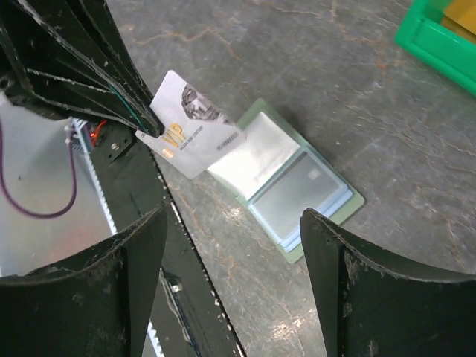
With respect to the gripper tips, the lateral displacement of the card seen at (201, 135) is 1.9cm left.
